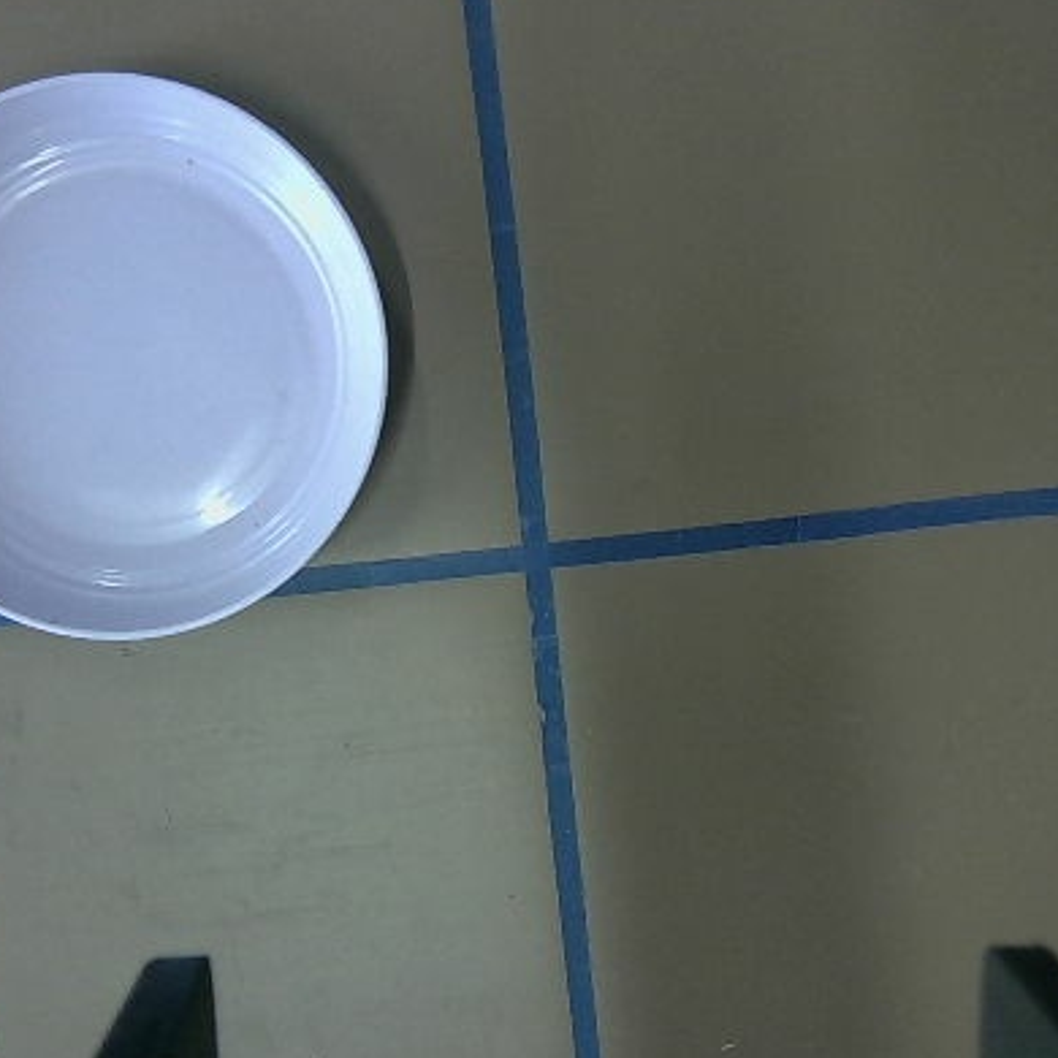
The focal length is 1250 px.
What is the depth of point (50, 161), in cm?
45.6
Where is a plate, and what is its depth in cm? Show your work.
Location: (112, 335)
Edges: (109, 74), (109, 638)
Size in the image = 638 - 74 = 564 px
True size ~ 20.1 cm
Distance = focal length * true size / size in the image = 1250 * 20.1 / 564 = 44.5 cm
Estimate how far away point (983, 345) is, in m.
0.460
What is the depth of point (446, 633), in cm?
47.6
